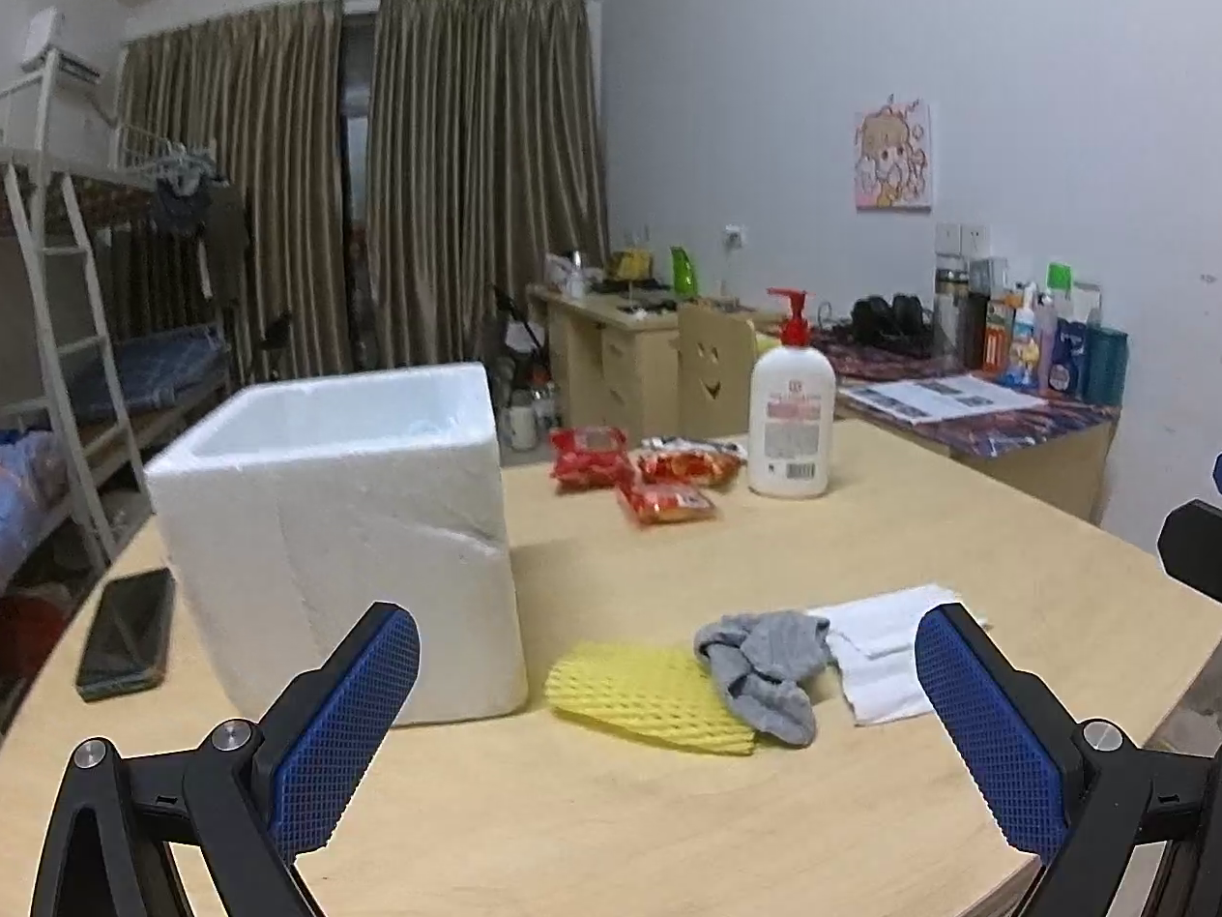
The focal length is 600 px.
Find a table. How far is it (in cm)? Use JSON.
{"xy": [623, 854], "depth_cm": 20.9}
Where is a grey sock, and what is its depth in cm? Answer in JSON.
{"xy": [767, 670], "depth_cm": 28.4}
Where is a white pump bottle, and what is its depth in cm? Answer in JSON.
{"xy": [791, 419], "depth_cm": 54.1}
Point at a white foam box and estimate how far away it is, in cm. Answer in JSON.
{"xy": [342, 535], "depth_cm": 23.2}
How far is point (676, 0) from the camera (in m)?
2.337
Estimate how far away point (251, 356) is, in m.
2.983
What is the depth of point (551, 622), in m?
0.378
